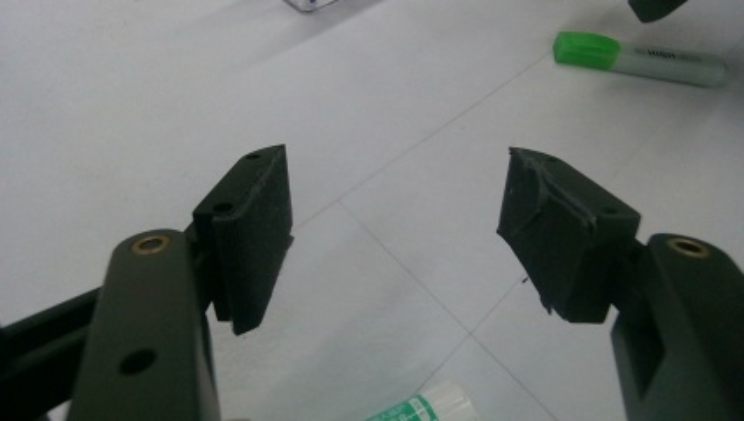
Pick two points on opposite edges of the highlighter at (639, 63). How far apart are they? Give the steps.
True span ≈ 1.9 cm
Endpoints: (637, 76), (642, 49)
Apparent span = √((642 - 637)² + (76 - 49)²) = 27 px
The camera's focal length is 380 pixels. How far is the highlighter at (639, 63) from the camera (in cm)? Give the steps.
Distance = focal length × true span / apparent span = 380 × 1.9 / 27 = 26.7 cm
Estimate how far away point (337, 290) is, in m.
0.18
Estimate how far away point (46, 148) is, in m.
0.20
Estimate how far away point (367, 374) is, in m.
0.16
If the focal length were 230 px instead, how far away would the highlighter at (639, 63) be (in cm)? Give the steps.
Distance = focal length × true span / apparent span = 230 × 1.9 / 27 = 16.2 cm
